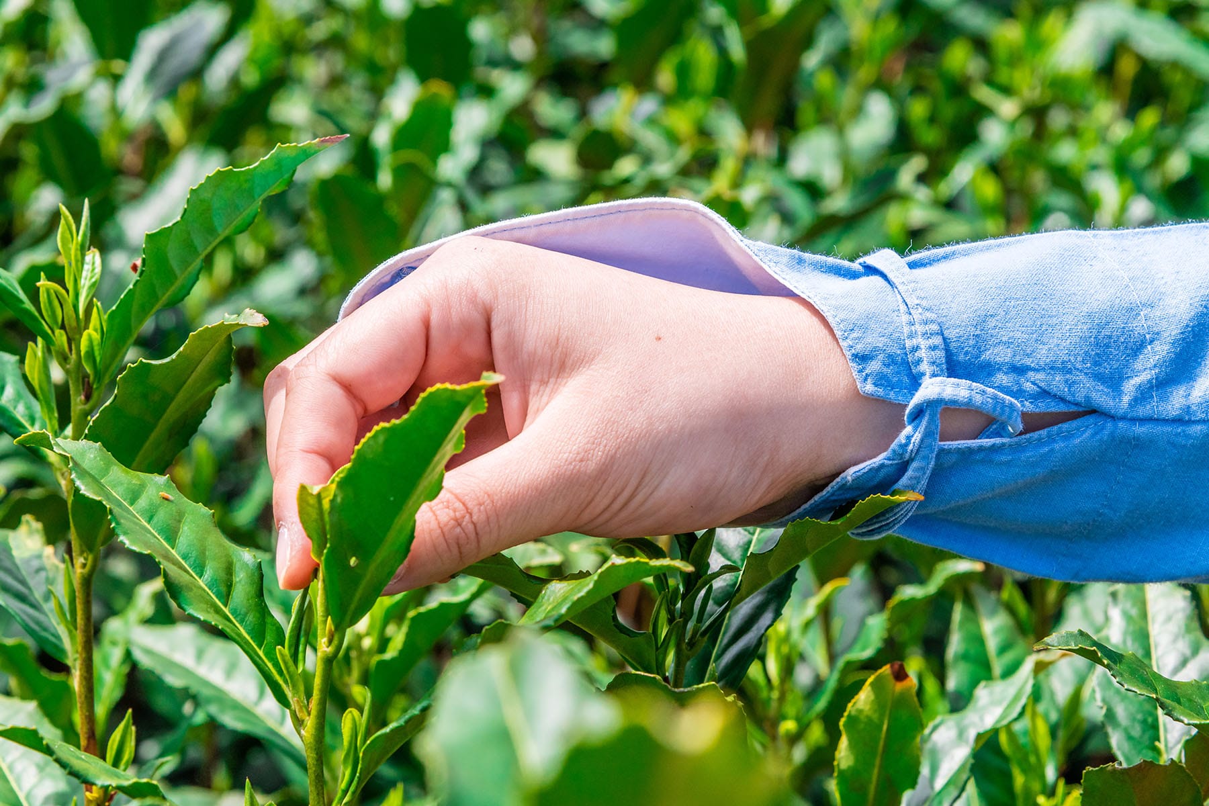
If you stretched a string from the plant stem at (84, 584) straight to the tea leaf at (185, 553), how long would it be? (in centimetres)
Just about 5 cm.
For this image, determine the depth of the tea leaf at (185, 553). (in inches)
15 in.
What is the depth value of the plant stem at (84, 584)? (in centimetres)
41 cm.
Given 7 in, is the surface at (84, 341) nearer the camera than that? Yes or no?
No.
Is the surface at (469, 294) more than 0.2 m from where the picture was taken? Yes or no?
Yes.
